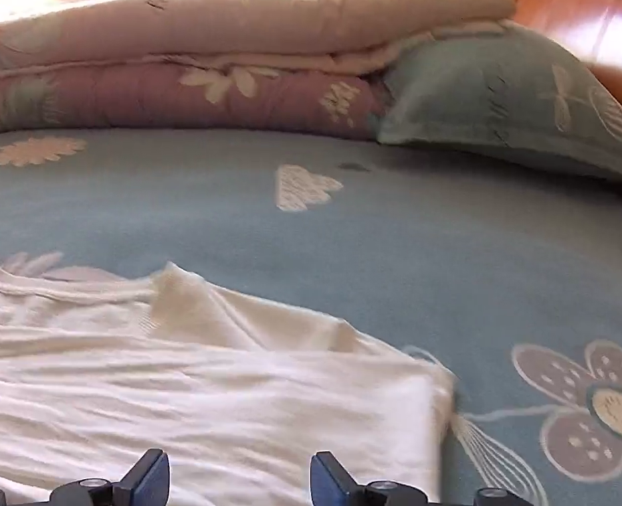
1. Distance from camera to the spot at pixel <313, 80>: does it exceed 150 cm?
Nope.
2. Estimate the true distance between the spot at pixel <362, 107> and the spot at pixel <313, 80>. Use centimeters.
Approx. 8.7 cm.
3. The spot at pixel <362, 107> vs the spot at pixel <554, 150>: is the first one farther from the camera?
Yep.
4. What distance is the spot at pixel <385, 122> from the camera at? Use centimeters.
Approx. 64.9 cm.
5. Depth comparison between the spot at pixel <384, 411> and the spot at pixel <218, 345>: which is farther?
The spot at pixel <218, 345>.
6. What's the z-distance of the spot at pixel <257, 146> from the camera? Use centimeters.
Approx. 65.5 cm.
7. Distance between the spot at pixel <257, 146> and the spot at pixel <384, 411> please
Use centimeters.
Approx. 49.3 cm.
8. Work out how far the spot at pixel <218, 345> is from the spot at pixel <554, 150>. Use centimeters.
Approx. 56.7 cm.
